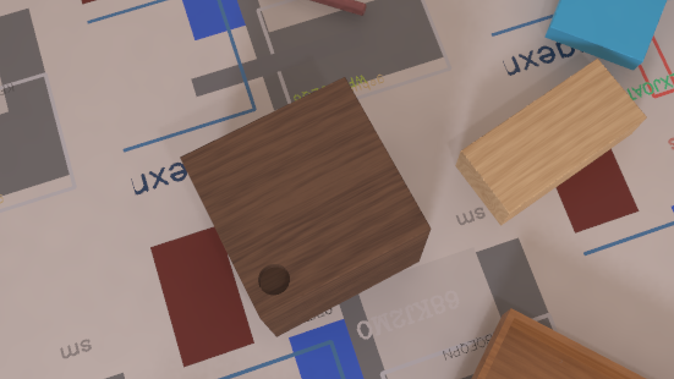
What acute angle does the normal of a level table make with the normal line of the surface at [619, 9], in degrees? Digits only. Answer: 12
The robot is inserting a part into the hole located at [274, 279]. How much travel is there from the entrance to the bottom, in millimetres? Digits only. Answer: 8
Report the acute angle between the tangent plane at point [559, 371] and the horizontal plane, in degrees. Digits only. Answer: 0
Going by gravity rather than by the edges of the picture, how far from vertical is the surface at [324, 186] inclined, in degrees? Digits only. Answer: 90
